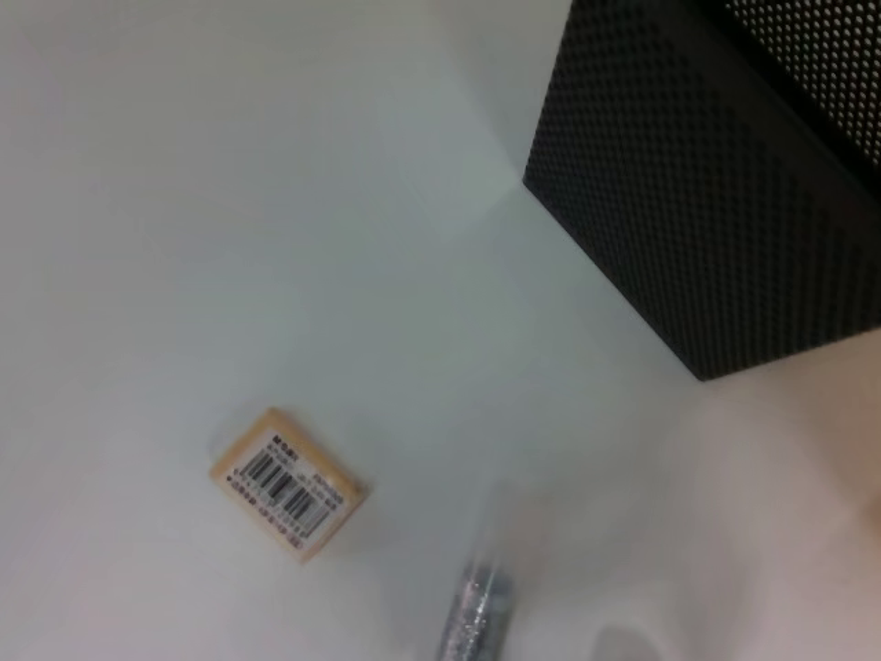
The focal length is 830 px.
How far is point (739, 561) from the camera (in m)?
0.204
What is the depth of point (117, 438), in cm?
20.7
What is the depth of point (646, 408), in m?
0.209
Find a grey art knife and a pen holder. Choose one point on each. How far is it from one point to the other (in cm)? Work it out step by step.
Grey art knife: at (476, 620), depth ~ 19.8 cm
Pen holder: at (730, 178), depth ~ 12.9 cm
Difference in the image plane ~ 9.9 cm
Depth difference = 19.8 - 12.9 = 6.9 cm
Straight-line distance = sqrt(difference in the image plane**2 + depth difference**2) = sqrt(9.9**2 + 6.9**2) = 12.1 cm
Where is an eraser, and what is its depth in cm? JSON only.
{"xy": [288, 482], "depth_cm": 20.1}
